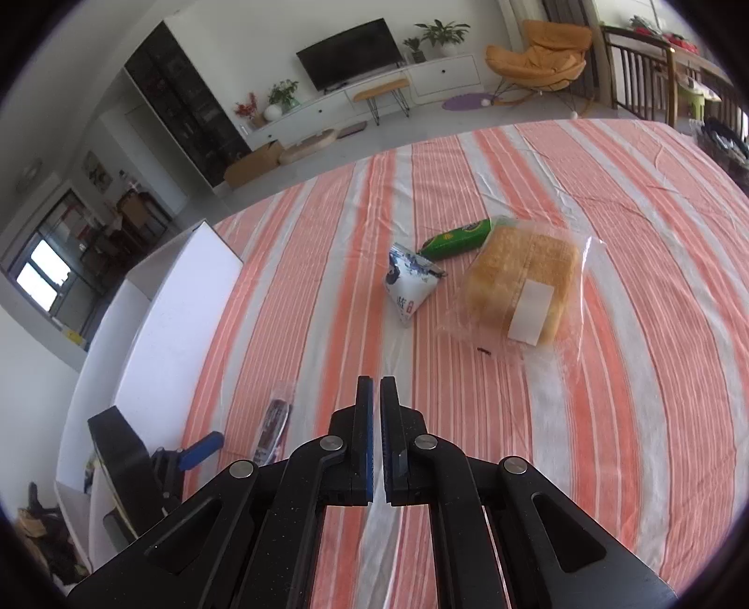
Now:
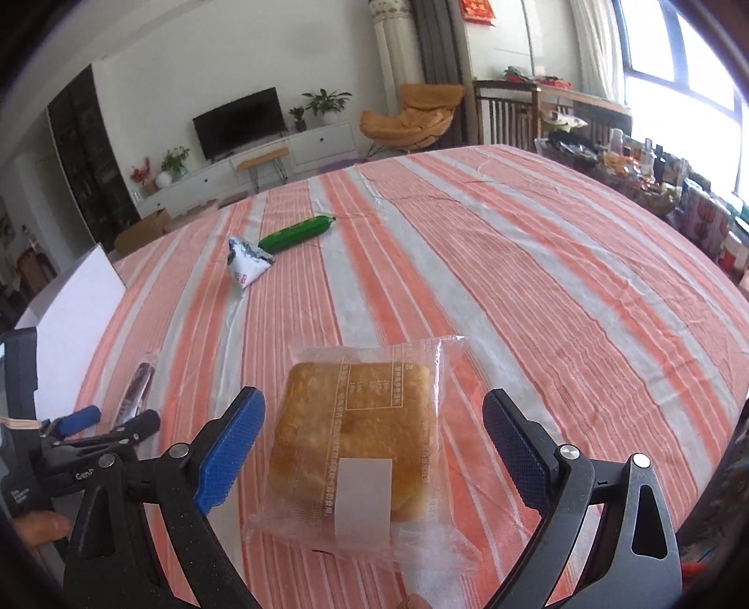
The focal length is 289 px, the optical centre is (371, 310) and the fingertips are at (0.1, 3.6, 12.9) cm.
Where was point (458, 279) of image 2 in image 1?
[653, 365]
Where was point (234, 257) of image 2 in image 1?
[398, 277]
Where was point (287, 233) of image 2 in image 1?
[460, 238]
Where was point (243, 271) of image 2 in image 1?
[408, 295]
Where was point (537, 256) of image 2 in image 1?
[719, 343]
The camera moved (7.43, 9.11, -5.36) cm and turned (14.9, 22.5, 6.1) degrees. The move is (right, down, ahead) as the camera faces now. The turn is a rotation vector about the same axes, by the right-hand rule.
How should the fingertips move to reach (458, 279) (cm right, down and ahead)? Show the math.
Same point in image 1: (653, 365)
Lens distortion: significant, but it mostly cancels in the depth
Corrected for the turn = (653, 365) rotated by (-14.9, -22.5, -6.1) degrees = (503, 405)
Disparity in y = 405 - 279 = 126 px
Pixels from centre = 405 - 310 = 95 px
Depth = (focal length * move down - pixels from centre * move ahead) / disparity = (289 * 9.11 - 95 * (-5.36)) / 126 = (2632.79 - (-509.2)) / 126 = 3141.99 / 126 = 24.9 cm
Right of the camera ≈ 7.8 cm
Down from the camera ≈ -2.7 cm
Offset = (right, down, depth) - fingertips = (7.8, -2.7, 24.9) - (0.1, 3.6, 12.9) = (7.7, -6.3, 12.0) cm
Would closing now pinch that exact spot? no
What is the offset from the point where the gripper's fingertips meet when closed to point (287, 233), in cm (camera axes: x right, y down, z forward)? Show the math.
Same point in image 1: (460, 238)
Lens distortion: small
Corrected for the turn = (460, 238) rotated by (-14.9, -22.5, -6.1) degrees = (339, 314)
Disparity in y = 314 - 233 = 81 px
Pixels from centre = 314 - 310 = 4 px
Depth = (focal length * move down - pixels from centre * move ahead) / disparity = (289 * 9.11 - 4 * (-5.36)) / 81 = (2632.79 - (-21.44)) / 81 = 2654.23 / 81 = 32.8 cm
Right of the camera ≈ -10.0 cm
Down from the camera ≈ -9.1 cm
Offset = (right, down, depth) - fingertips = (-10.0, -9.1, 32.8) - (0.1, 3.6, 12.9) = (-10.1, -12.7, 19.9) cm
Would closing now pinch that exact spot? no
